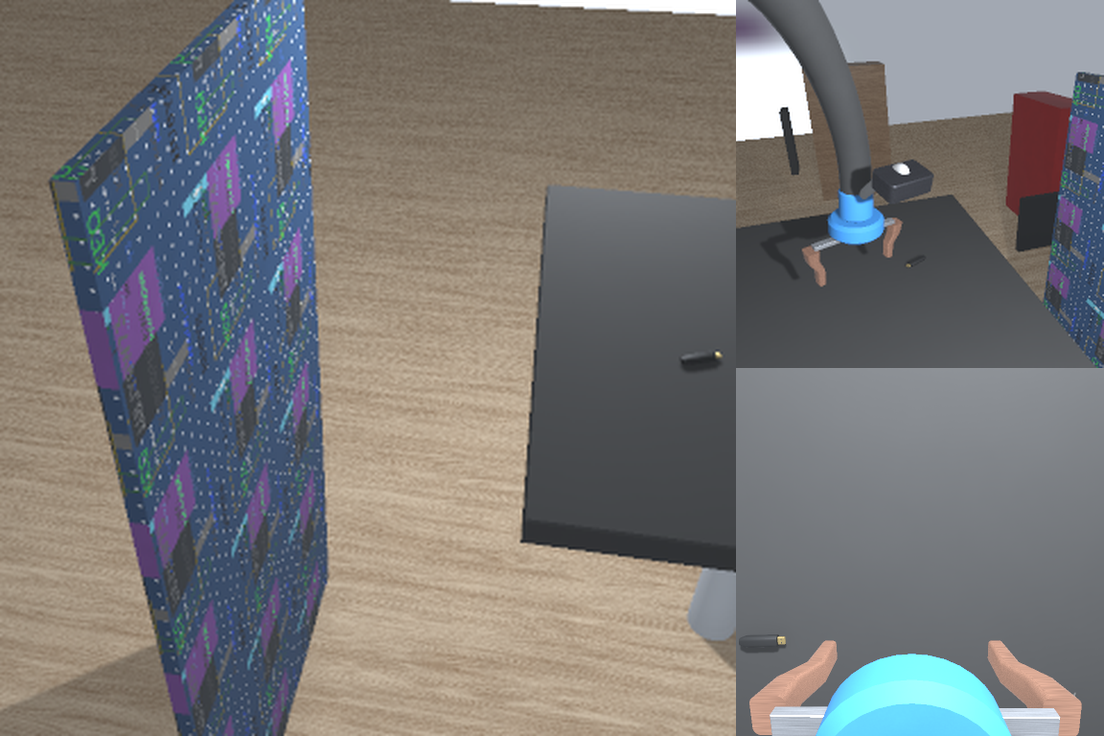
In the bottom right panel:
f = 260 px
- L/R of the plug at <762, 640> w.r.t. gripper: Left
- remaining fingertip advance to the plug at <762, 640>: 0.066 m
